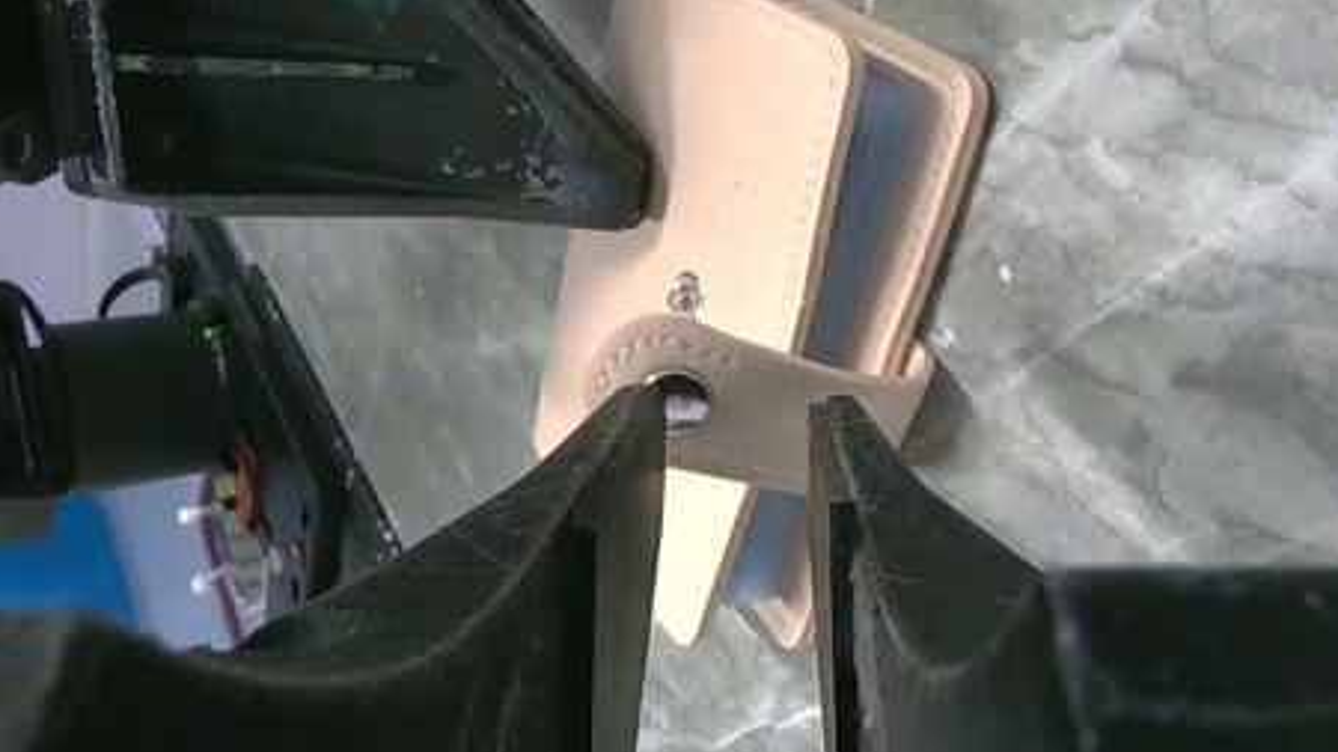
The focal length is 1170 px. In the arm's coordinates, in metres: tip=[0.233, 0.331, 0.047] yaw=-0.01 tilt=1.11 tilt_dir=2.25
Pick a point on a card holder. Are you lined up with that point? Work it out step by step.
Card holder: pixel (735, 66)
Going straight down, the gripper lands at: (946, 367)
Offset right in the image ≈ -0.027 m
Offset up in the image ≈ 0.044 m
Image right, in the arm's axes = (cos(yaw), sin(yaw)) = (cos(-0.01), sin(-0.01)) = (1.000, -0.010)
Image up, in the arm's axes = (-sin(yaw), cos(yaw)) = (0.010, 1.000)
Move = offset right * image right + offset up * image up = -0.027 * (1.000, -0.010) + 0.044 * (0.010, 1.000) = (-0.027, 0.044) m
Goal = tip + move = (0.233, 0.331) + (-0.027, 0.044) = (0.206, 0.375) m
Length of the move = sqrt((-0.027)^2 + 0.044^2) = 0.052 m
Lined up (within 0.02 m)? 0.052 >= 0.02, so no
